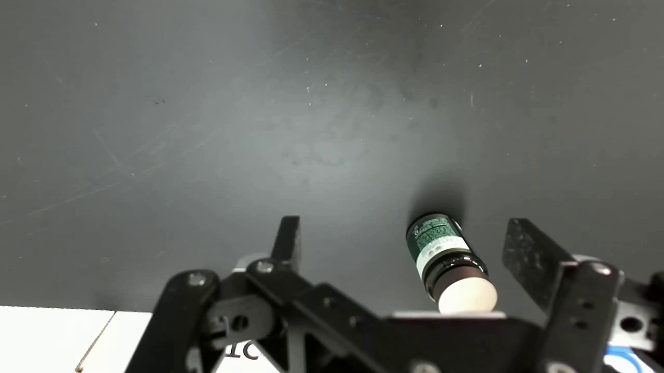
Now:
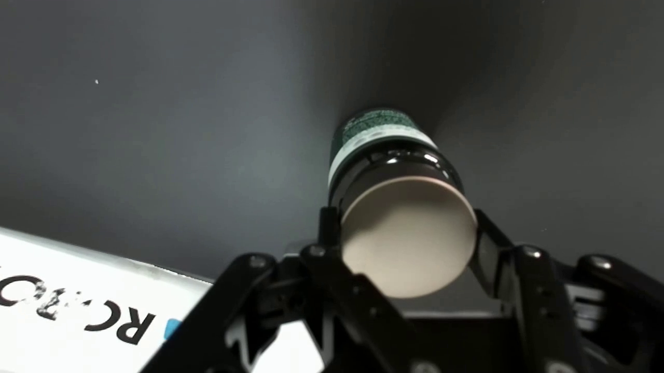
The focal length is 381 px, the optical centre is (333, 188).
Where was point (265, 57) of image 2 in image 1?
[365, 205]
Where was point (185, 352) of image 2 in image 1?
on the gripper
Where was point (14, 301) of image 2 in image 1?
[255, 355]
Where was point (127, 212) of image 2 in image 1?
hidden
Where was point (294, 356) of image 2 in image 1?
hidden
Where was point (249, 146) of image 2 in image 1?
[360, 248]
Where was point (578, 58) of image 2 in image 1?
[533, 172]
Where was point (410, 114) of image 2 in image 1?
[447, 215]
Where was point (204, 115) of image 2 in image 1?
[335, 238]
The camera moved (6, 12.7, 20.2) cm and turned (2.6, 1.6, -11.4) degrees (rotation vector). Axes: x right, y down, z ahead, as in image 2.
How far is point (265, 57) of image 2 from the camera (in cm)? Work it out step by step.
Match in image 1: (365, 205)
Lens distortion: small
Without the rotation = (365, 205) rotated by (-2.6, -1.6, 11.4) degrees = (349, 227)
Parallax in y = 227 − 57 = 170 px
Pixels from centre = 227 − 188 = 39 px
Depth = (focal length × move down − pixels from centre × move ahead) ÷ parallax = (381 × 12.7 − 39 × 20.2) ÷ 170 = (4838.7 − 787.8) ÷ 170 = 4050.9 ÷ 170 = 23.8 cm
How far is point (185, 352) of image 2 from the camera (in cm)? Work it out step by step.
Match in image 1: it moves with the camera, so can't triangulate
Depth by eye ≈ 8.1 cm
